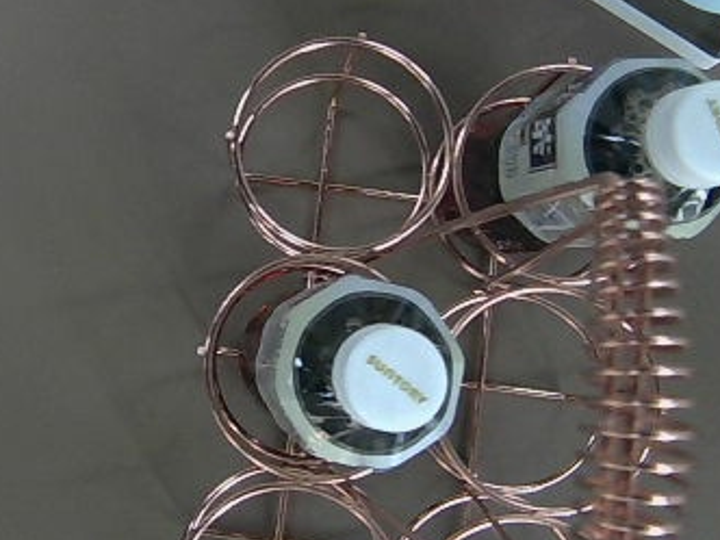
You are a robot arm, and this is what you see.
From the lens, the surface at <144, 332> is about 0.499 m away.
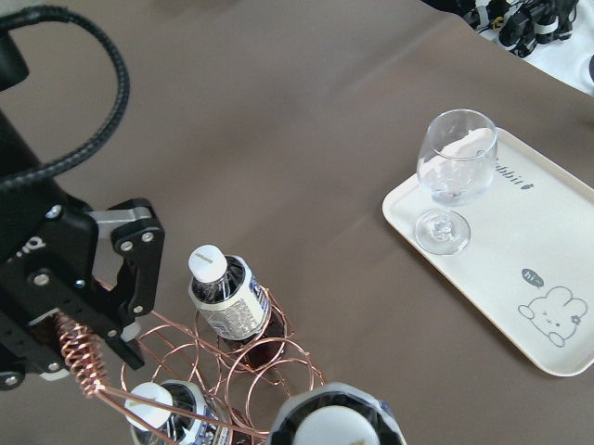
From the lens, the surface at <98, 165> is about 0.768 m away.
